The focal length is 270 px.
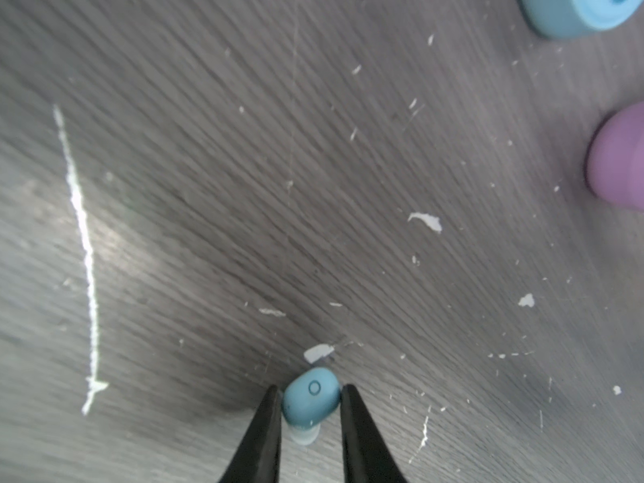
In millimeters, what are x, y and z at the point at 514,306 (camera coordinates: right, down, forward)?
(91, 28, 129)

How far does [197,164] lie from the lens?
71 mm

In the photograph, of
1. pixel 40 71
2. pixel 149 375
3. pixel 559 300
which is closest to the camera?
pixel 40 71

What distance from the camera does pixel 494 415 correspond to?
0.147 meters

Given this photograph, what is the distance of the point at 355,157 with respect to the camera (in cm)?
8.5

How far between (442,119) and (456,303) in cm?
6.9

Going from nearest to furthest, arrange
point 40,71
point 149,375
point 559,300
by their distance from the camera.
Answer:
point 40,71 → point 149,375 → point 559,300

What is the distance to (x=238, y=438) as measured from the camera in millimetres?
97

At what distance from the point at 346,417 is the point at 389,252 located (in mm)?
52

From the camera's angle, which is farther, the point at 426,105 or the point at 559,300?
the point at 559,300

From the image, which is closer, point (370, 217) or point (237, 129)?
point (237, 129)

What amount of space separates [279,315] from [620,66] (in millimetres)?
163

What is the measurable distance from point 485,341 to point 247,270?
0.380 ft

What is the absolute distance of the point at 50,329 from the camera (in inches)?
2.72

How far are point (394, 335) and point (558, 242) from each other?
0.296ft

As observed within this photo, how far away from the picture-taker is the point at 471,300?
4.66 inches

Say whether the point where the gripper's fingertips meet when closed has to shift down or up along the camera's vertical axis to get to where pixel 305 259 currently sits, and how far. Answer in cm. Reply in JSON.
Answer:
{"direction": "up", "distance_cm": 4.6}

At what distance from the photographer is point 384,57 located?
80 mm

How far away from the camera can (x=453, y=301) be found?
11.5 cm

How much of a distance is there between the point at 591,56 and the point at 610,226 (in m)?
0.078

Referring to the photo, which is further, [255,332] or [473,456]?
[473,456]

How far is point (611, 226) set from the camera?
138mm

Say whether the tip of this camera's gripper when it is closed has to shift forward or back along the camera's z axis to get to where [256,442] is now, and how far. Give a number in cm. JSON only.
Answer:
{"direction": "back", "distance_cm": 2.1}

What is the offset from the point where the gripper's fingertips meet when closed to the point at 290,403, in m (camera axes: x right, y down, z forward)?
(-0.009, 0.000, -0.004)

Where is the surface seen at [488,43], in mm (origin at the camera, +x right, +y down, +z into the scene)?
(55, -61, 90)

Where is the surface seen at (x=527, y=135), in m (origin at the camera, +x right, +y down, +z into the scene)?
(0.079, -0.038, 0.105)

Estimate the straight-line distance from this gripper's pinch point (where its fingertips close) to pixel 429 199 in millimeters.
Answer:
77
